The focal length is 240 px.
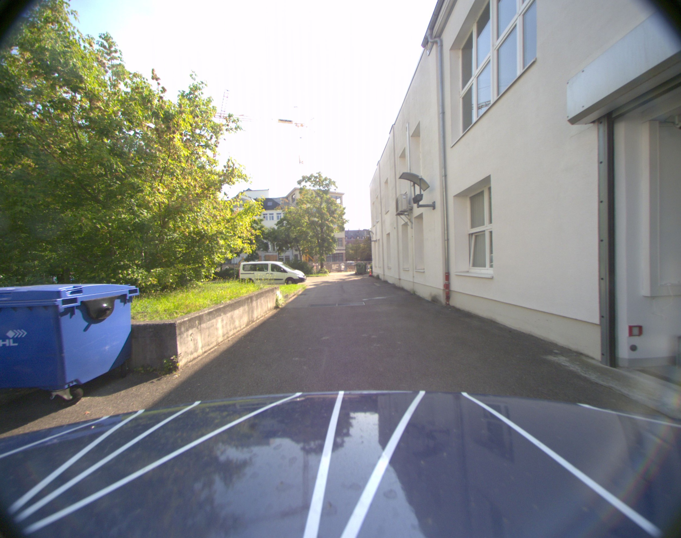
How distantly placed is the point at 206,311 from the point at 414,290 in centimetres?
820

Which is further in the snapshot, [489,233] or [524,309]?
[489,233]

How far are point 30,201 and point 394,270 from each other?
13.2m

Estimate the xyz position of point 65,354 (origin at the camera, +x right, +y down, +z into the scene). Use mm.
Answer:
(-2959, 887, 2564)

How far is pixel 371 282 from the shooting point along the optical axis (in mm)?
19282

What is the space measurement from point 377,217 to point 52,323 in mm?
19069

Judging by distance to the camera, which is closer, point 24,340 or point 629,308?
point 24,340

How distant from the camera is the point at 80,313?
2.68m

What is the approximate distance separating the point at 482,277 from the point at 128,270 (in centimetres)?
941

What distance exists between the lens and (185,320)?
418cm

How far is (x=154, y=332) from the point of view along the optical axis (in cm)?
367

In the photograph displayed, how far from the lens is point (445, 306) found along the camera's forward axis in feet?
25.1

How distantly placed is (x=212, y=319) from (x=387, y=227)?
13.1 m

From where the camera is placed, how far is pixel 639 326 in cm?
294

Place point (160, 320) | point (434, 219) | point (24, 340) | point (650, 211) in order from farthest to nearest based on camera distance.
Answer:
point (434, 219)
point (160, 320)
point (650, 211)
point (24, 340)

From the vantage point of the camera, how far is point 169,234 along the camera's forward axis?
726cm

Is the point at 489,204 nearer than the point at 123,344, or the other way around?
the point at 123,344

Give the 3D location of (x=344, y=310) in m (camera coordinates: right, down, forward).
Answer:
(0.11, 1.38, 8.40)

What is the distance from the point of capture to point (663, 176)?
9.14ft

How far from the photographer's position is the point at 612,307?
3.01m

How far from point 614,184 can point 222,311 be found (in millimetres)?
6552

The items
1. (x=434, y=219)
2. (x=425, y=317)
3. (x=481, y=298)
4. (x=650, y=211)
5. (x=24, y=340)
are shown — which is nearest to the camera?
(x=24, y=340)

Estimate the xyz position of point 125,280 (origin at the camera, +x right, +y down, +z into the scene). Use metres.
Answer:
(-5.66, 0.24, 6.25)
